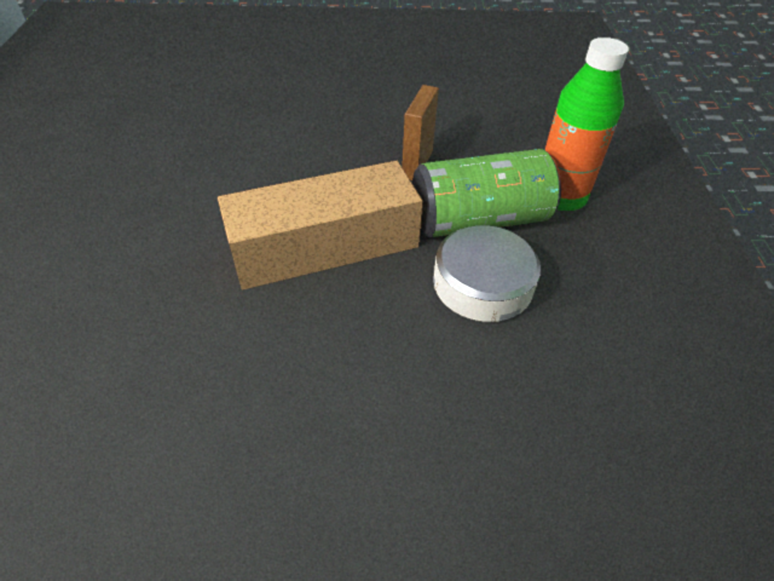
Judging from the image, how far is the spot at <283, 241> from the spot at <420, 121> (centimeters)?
18.0
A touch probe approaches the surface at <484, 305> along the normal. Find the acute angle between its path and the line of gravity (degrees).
89
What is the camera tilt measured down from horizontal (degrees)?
49
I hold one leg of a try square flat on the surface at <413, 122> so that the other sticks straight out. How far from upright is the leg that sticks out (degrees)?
89
